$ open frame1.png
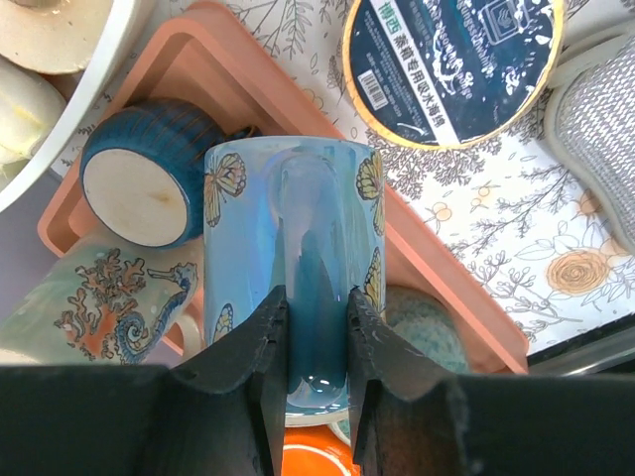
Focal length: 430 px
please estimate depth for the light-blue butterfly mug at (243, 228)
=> About 15.9 centimetres
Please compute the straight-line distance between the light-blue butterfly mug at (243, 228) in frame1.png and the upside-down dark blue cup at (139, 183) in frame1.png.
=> About 10.4 centimetres
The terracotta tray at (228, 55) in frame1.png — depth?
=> About 22.8 centimetres
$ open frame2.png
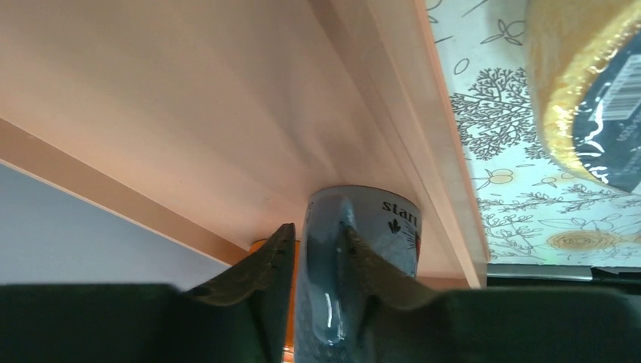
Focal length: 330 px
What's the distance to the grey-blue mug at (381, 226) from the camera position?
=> About 15.6 centimetres
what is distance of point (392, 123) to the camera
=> About 13.1 centimetres
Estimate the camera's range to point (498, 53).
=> About 10.8 centimetres
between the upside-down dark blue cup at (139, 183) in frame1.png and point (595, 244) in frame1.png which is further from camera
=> Point (595, 244) in frame1.png
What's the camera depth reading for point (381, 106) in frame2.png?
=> About 12.4 centimetres
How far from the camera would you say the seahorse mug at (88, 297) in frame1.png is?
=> About 24.0 centimetres
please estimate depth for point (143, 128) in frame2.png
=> About 16.3 centimetres
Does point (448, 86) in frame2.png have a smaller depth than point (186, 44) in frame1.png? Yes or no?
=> Yes
